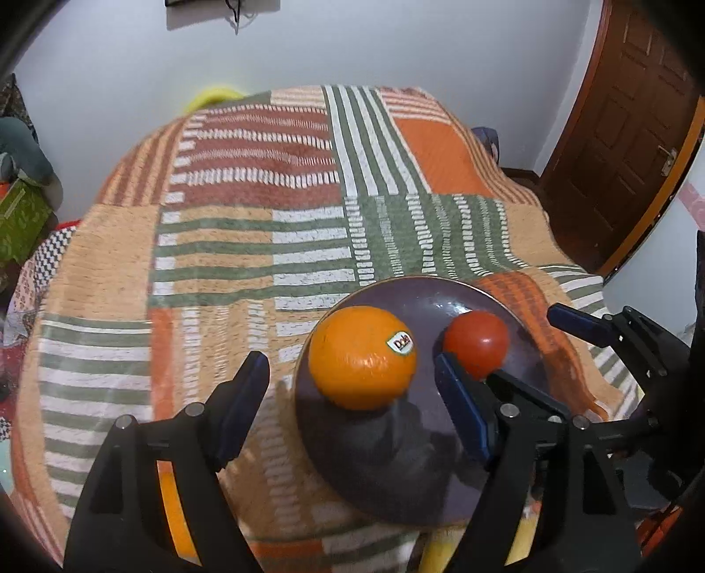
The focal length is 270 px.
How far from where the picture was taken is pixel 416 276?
0.737 ft

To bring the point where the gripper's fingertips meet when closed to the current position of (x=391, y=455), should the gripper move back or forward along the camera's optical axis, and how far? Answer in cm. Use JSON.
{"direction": "forward", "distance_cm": 2.1}

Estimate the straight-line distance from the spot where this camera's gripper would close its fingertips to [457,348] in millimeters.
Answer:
79

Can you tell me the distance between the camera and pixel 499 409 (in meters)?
0.07

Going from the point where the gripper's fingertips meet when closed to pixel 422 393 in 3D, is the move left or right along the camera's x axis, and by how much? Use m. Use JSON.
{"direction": "right", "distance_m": 0.051}

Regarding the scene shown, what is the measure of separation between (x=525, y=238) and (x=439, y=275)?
0.594ft

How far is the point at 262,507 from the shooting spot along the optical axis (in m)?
0.12

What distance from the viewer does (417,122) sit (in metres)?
0.38

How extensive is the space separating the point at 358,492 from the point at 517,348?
16.4cm

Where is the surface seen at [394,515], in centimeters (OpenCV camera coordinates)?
(2.5, 14.1, 11.9)

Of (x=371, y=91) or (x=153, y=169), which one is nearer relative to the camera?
(x=153, y=169)

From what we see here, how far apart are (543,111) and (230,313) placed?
208.2 cm

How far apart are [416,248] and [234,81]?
3.299 feet

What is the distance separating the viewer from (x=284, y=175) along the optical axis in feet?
0.94

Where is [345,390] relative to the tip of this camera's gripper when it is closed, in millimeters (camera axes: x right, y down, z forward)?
(-4, 24, 13)

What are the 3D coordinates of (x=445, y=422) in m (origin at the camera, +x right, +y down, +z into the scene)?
(0.066, 0.098, 0.168)

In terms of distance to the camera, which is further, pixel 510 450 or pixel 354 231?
pixel 354 231

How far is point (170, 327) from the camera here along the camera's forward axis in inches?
7.57

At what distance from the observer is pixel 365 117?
1.175 feet

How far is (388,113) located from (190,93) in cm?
87.2

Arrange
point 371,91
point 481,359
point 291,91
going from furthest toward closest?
point 371,91 > point 291,91 > point 481,359

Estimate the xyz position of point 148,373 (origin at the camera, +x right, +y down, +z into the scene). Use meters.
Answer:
(-0.167, 0.072, 0.165)

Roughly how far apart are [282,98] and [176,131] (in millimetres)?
169

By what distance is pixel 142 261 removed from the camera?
0.20m

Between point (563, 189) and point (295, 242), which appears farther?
point (563, 189)

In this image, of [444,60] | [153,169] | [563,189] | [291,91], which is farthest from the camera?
[563,189]

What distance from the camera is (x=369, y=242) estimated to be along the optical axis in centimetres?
27.8
